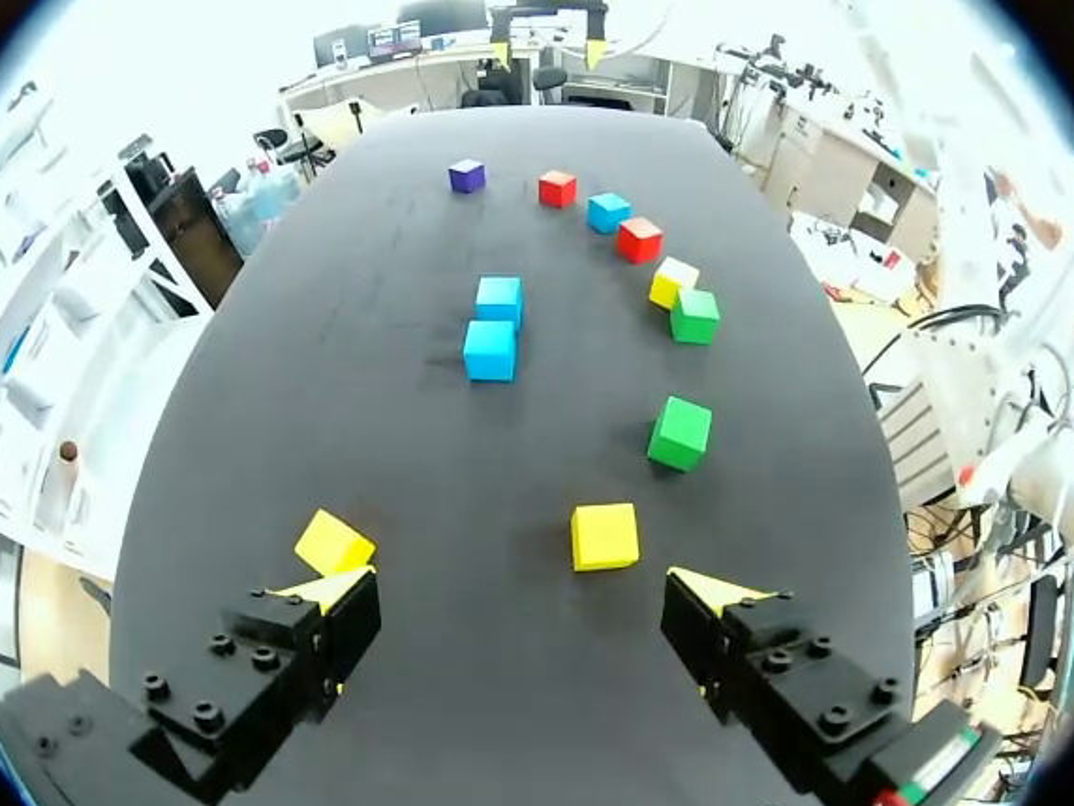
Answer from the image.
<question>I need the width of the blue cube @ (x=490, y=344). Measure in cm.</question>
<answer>Approximately 3.4 cm.</answer>
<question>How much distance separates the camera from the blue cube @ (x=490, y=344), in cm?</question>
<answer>The camera is 25.1 cm from the blue cube @ (x=490, y=344).</answer>
